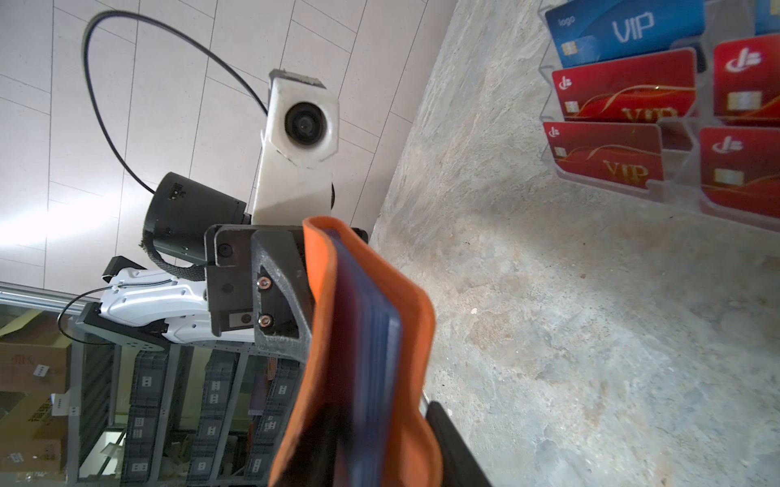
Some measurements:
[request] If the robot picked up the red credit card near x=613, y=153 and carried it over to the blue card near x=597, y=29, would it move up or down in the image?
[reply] up
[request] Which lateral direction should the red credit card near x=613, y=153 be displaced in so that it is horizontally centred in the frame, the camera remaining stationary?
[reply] left
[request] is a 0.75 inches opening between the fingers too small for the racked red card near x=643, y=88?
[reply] Yes
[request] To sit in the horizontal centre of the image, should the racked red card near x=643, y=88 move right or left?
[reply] left
